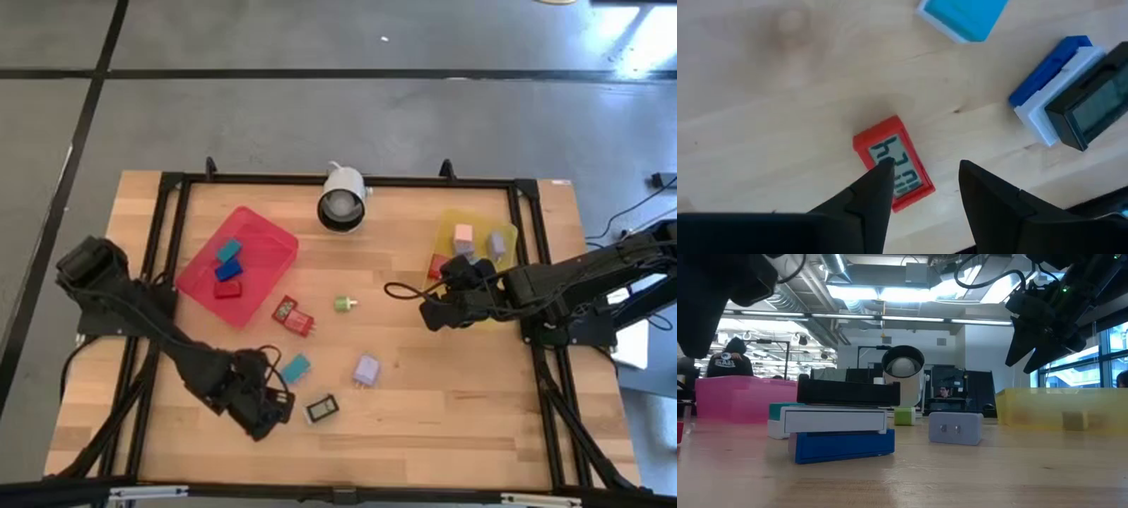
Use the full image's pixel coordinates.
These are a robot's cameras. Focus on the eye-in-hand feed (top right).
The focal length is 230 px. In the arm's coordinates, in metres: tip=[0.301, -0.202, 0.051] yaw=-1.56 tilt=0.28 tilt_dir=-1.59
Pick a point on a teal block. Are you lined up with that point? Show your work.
Teal block: at (962, 16)
Spot straight below the gripper: (901, 135)
Gap right in the picture: about 0.028 m
Gap up in the picture: about 0.069 m
Picture right, in the arm's axes = (cos(yaw), sin(yaw)) = (cos(-1.56), sin(-1.56)) = (0.011, -1.000)
Picture up, in the arm's axes = (-sin(yaw), cos(yaw)) = (1.000, 0.011)
Move = gap right * picture right + gap up * picture up = 0.028 * (0.011, -1.000) + 0.069 * (1.000, 0.011) = (0.069, -0.027) m
Goal = tip + move = (0.301, -0.202) + (0.069, -0.027) = (0.370, -0.229) m
Distance to move = sqrt(0.069^2 + (-0.027)^2) = 0.074 m
Lined up (within 0.02 m)? 0.074 >= 0.02, so no
